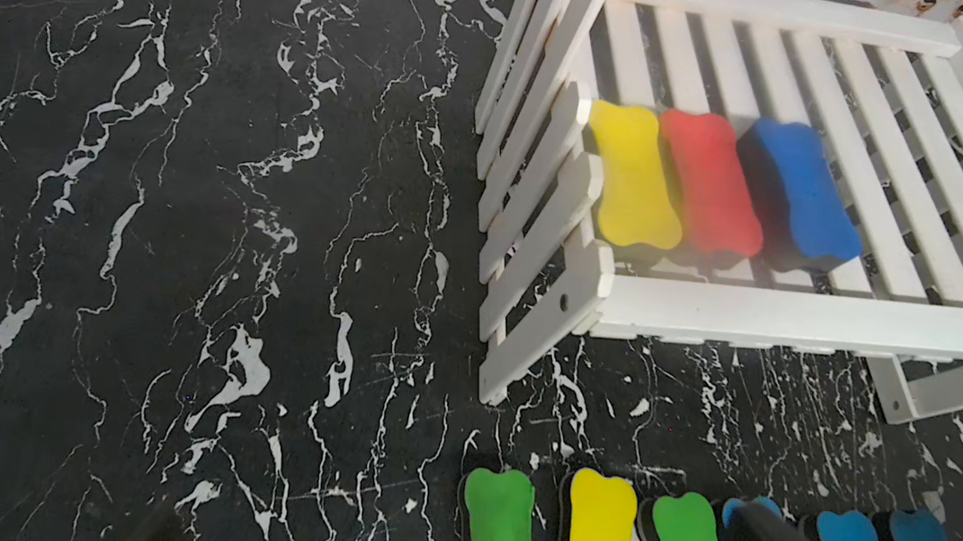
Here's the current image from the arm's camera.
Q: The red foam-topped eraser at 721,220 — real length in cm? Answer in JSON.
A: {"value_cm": 7}
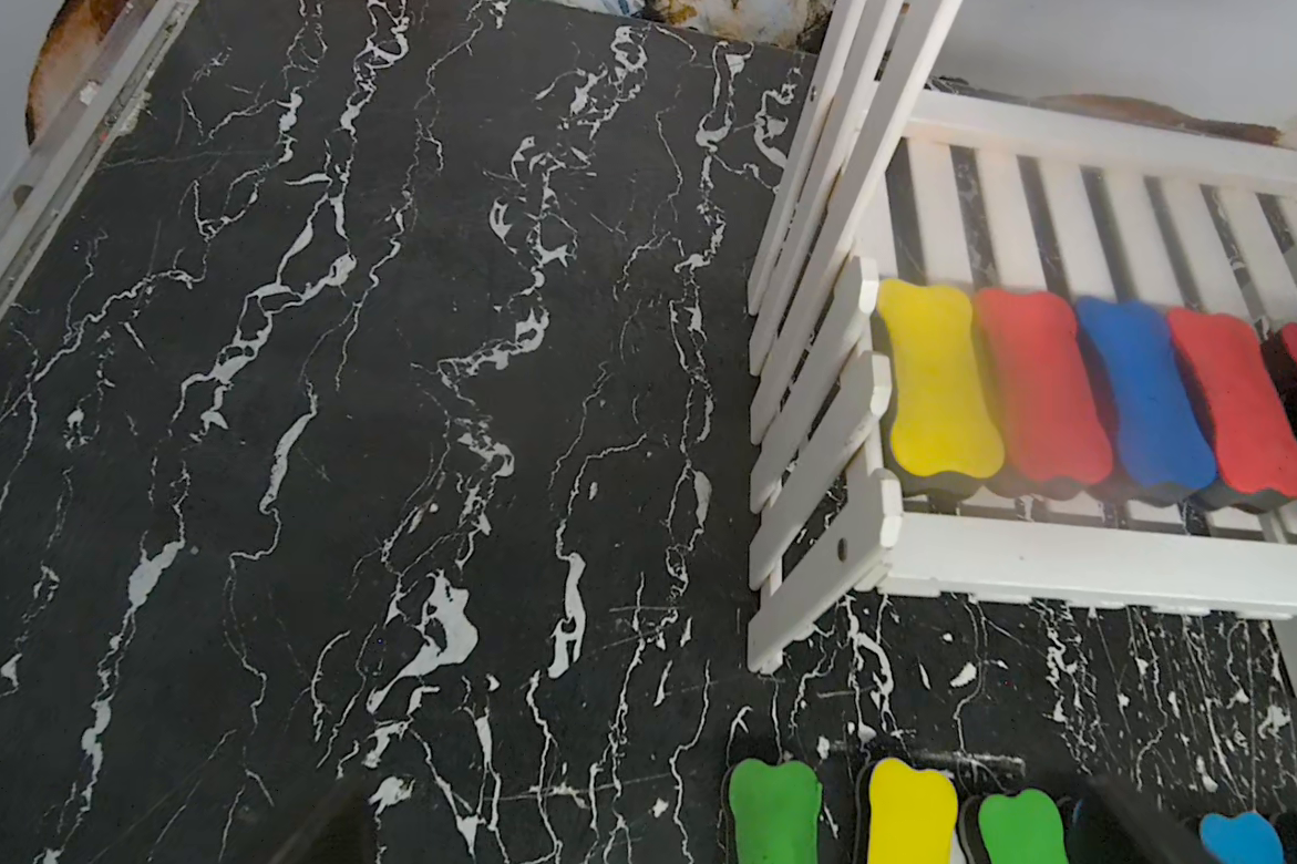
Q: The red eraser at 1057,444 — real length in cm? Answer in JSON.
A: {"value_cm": 7}
